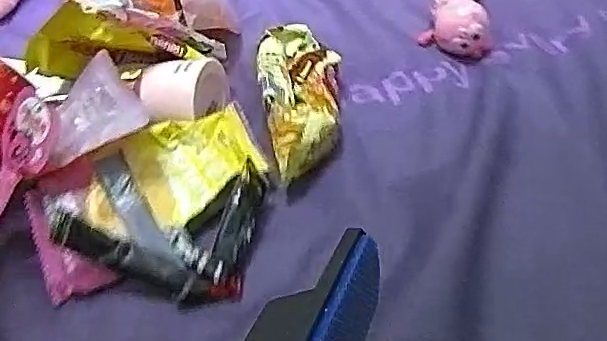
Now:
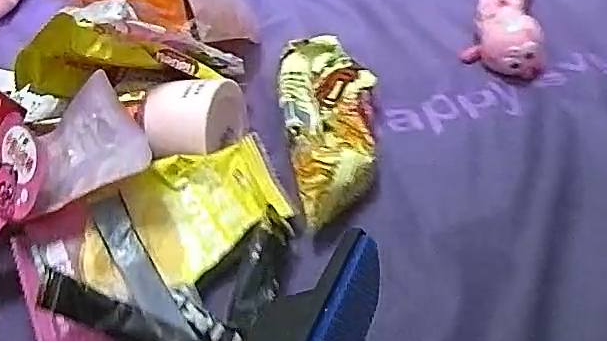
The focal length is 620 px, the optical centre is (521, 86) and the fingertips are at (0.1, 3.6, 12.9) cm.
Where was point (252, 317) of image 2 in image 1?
[232, 251]
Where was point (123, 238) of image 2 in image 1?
[123, 188]
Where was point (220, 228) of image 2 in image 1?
[206, 180]
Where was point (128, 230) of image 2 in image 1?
[128, 181]
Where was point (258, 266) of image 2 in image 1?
[238, 209]
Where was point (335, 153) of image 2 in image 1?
[304, 115]
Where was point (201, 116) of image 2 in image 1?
[189, 90]
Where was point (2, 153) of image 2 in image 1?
[17, 121]
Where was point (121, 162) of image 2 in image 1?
[122, 125]
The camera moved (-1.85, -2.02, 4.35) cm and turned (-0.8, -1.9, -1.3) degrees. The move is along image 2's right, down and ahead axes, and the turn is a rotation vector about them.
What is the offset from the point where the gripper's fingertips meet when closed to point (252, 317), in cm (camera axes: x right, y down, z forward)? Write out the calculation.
Match in image 1: (232, 251)
Lens distortion: too large to triangulate
Estimated depth ~ 21.0 cm
Right of the camera ~ -10.3 cm
Down from the camera ~ 8.9 cm
Offset = (right, down, depth) - fingertips = (-10.3, 8.9, 21.0) - (0.1, 3.6, 12.9) = (-10.4, 5.3, 8.1) cm
Is that point where the fingertips would close? no
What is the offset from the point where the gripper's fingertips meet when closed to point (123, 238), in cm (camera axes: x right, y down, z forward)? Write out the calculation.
Match in image 1: (123, 188)
Lens distortion: too large to triangulate
Estimated depth ~ 20.9 cm
Right of the camera ~ -16.2 cm
Down from the camera ~ 6.2 cm
Offset = (right, down, depth) - fingertips = (-16.2, 6.2, 20.9) - (0.1, 3.6, 12.9) = (-16.3, 2.6, 8.0) cm
Is that point where the fingertips would close? no
